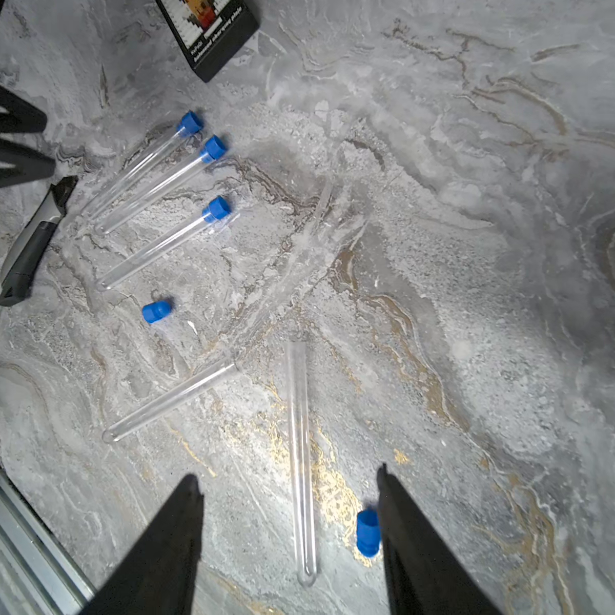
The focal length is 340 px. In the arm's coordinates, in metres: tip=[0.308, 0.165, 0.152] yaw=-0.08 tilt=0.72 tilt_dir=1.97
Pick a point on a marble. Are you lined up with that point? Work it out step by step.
Marble: pixel (491, 173)
Where the gripper would land if lowered straight down: (377, 419)
Offset right in the picture ≈ 0.077 m
Offset up in the picture ≈ 0.145 m
Picture right, in the arm's axes = (cos(yaw), sin(yaw)) = (cos(-0.08), sin(-0.08)) = (0.997, -0.080)
Picture up, in the arm's axes = (-sin(yaw), cos(yaw)) = (0.080, 0.997)
Move = offset right × picture right + offset up × picture up = 0.077 × (0.997, -0.080) + 0.145 × (0.080, 0.997) = (0.088, 0.138) m
Goal = tip + move = (0.308, 0.165) + (0.088, 0.138) = (0.396, 0.303) m
Distance to move = √(0.088² + 0.138²) = 0.164 m
Lined up (within 0.02 m)? 0.164 ≥ 0.02, so no
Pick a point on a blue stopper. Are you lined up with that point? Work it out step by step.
Blue stopper: pixel (368, 532)
Where the gripper would land if lowered straight down: (377, 419)
Offset right in the picture ≈ -0.005 m
Offset up in the picture ≈ -0.061 m
Picture right, in the arm's axes = (cos(yaw), sin(yaw)) = (cos(-0.08), sin(-0.08)) = (0.997, -0.080)
Picture up, in the arm's axes = (-sin(yaw), cos(yaw)) = (0.080, 0.997)
Move = offset right × picture right + offset up × picture up = -0.005 × (0.997, -0.080) + (-0.061) × (0.080, 0.997) = (-0.010, -0.060) m
Goal = tip + move = (0.308, 0.165) + (-0.010, -0.060) = (0.298, 0.105) m
Distance to move = √((-0.010)² + (-0.060)²) = 0.061 m
Lined up (within 0.02 m)? 0.061 ≥ 0.02, so no
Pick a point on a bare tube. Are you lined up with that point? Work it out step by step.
Bare tube: pixel (222, 370)
Where the gripper would land if lowered straight down: (377, 419)
Offset right in the picture ≈ -0.123 m
Offset up in the picture ≈ 0.027 m
Picture right, in the arm's axes = (cos(yaw), sin(yaw)) = (cos(-0.08), sin(-0.08)) = (0.997, -0.080)
Picture up, in the arm's axes = (-sin(yaw), cos(yaw)) = (0.080, 0.997)
Move = offset right × picture right + offset up × picture up = -0.123 × (0.997, -0.080) + 0.027 × (0.080, 0.997) = (-0.120, 0.037) m
Goal = tip + move = (0.308, 0.165) + (-0.120, 0.037) = (0.188, 0.202) m
Distance to move = √((-0.120)² + 0.037²) = 0.126 m
Lined up (within 0.02 m)? 0.126 ≥ 0.02, so no
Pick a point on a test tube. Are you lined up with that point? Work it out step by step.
Test tube: pixel (218, 210)
Where the gripper would land if lowered straight down: (377, 419)
Offset right in the picture ≈ -0.122 m
Offset up in the picture ≈ 0.149 m
Picture right, in the arm's axes = (cos(yaw), sin(yaw)) = (cos(-0.08), sin(-0.08)) = (0.997, -0.080)
Picture up, in the arm's axes = (-sin(yaw), cos(yaw)) = (0.080, 0.997)
Move = offset right × picture right + offset up × picture up = -0.122 × (0.997, -0.080) + 0.149 × (0.080, 0.997) = (-0.110, 0.158) m
Goal = tip + move = (0.308, 0.165) + (-0.110, 0.158) = (0.198, 0.323) m
Distance to move = √((-0.110)² + 0.158²) = 0.193 m
Lined up (within 0.02 m)? 0.193 ≥ 0.02, so no
